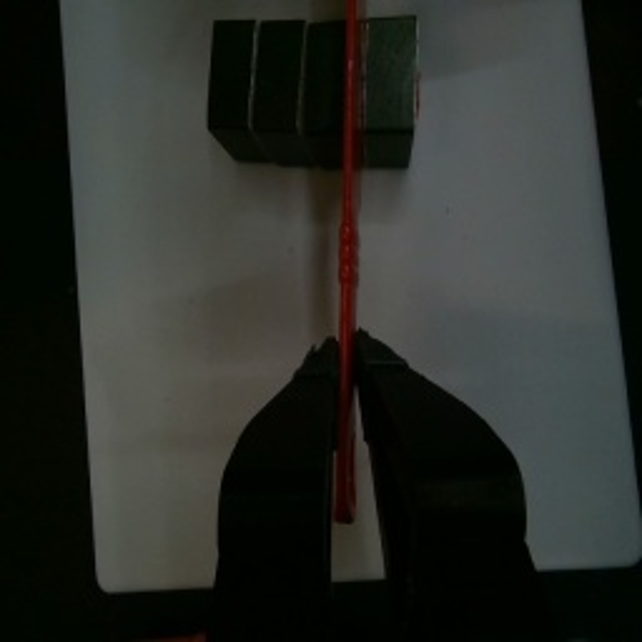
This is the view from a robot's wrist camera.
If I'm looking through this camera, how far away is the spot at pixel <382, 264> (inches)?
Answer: 7.3 in
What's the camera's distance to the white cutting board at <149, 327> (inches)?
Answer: 8.1 in
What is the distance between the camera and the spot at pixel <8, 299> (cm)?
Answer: 22.0 cm
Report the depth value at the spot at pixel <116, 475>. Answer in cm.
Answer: 21.2 cm
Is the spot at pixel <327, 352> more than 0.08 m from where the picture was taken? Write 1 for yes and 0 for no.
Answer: 1
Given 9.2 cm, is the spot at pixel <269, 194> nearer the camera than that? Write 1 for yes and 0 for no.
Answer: 0
